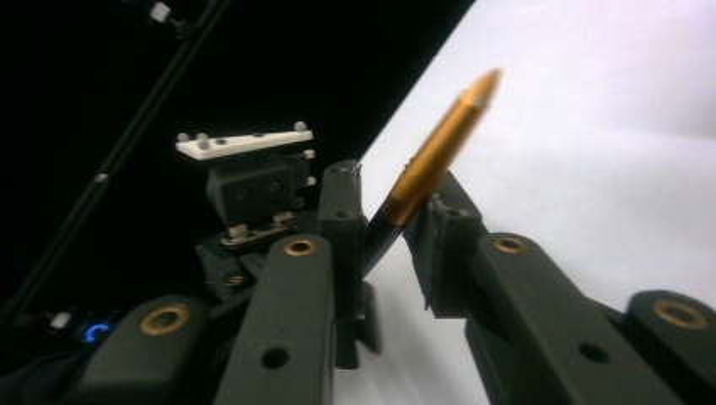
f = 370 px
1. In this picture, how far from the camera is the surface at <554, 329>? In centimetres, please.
Approx. 5.1 centimetres.
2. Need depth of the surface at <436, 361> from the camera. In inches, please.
Approx. 9.0 inches.
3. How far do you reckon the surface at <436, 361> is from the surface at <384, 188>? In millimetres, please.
Approx. 222 millimetres.
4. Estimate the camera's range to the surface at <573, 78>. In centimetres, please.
Approx. 26.8 centimetres.
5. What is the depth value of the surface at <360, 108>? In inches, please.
Approx. 42.4 inches.
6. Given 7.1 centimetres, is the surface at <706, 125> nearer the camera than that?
No.
